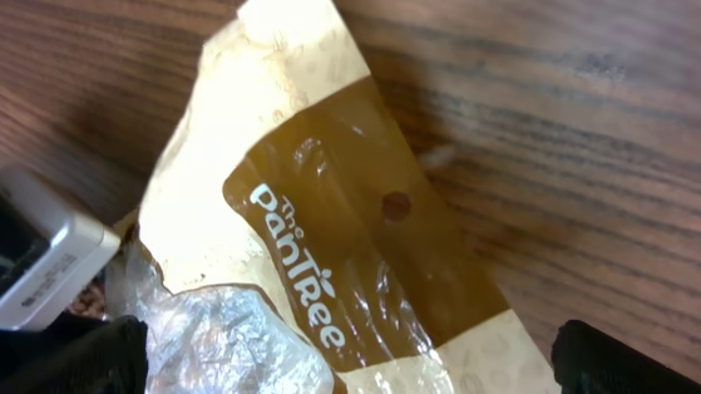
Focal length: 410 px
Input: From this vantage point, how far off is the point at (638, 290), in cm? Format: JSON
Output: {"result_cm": 14.4}
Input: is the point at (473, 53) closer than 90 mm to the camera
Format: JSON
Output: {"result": false}
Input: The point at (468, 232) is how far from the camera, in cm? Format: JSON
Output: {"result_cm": 15.9}
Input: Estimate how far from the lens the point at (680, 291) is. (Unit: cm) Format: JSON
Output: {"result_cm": 13.9}
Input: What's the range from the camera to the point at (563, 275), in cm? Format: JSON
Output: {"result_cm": 15.1}
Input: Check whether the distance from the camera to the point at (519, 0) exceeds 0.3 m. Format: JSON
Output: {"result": false}
